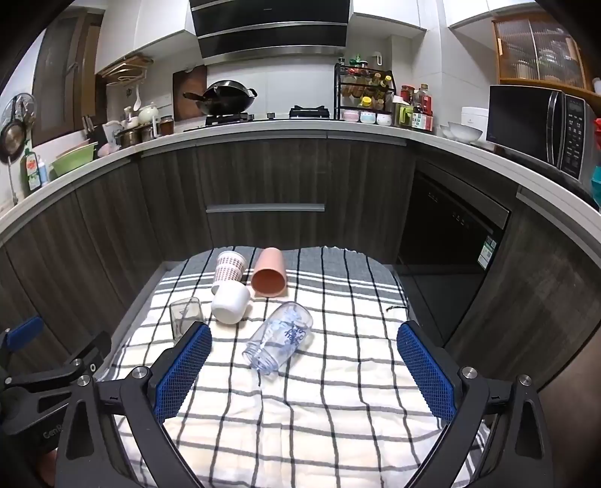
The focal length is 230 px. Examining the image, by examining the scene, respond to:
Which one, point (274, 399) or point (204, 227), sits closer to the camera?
point (274, 399)

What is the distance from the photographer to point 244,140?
0.91 metres

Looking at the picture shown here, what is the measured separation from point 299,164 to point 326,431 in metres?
0.98

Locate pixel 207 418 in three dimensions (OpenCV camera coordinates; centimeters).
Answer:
(-14.6, 24.2, 26.6)

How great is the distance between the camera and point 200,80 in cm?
112.5

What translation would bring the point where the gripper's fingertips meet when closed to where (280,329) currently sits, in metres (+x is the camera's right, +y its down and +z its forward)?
(-0.037, 0.074, 0.219)

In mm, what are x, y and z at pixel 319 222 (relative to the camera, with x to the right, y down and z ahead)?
(80, -176, 1139)

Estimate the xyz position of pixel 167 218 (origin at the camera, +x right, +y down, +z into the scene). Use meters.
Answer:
(-0.767, -0.223, 1.128)

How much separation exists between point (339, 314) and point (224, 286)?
0.24 metres

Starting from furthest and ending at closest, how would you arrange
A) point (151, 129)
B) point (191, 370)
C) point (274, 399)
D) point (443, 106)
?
point (151, 129), point (443, 106), point (274, 399), point (191, 370)

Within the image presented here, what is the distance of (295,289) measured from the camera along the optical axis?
20.55 inches

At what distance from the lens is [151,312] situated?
441 millimetres

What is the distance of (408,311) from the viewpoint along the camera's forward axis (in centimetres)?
46.9

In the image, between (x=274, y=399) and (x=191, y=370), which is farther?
(x=274, y=399)

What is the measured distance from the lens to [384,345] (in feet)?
1.27

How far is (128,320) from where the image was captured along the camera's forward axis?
3.051 feet

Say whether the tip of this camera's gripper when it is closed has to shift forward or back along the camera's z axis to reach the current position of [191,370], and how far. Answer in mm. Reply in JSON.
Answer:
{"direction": "back", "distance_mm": 45}

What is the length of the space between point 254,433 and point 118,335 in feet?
3.41

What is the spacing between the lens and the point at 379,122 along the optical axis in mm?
1082

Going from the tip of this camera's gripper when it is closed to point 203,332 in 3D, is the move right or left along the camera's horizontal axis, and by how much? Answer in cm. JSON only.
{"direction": "left", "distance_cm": 5.0}

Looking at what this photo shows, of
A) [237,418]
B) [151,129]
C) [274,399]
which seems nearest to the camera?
[237,418]

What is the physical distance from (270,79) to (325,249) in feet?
4.24

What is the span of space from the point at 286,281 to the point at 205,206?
0.83 m

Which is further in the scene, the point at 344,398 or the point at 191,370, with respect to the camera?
the point at 344,398

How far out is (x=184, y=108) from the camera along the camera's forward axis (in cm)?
122.8

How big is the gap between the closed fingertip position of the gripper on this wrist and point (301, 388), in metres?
0.26

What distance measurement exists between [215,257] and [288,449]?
1.721 ft
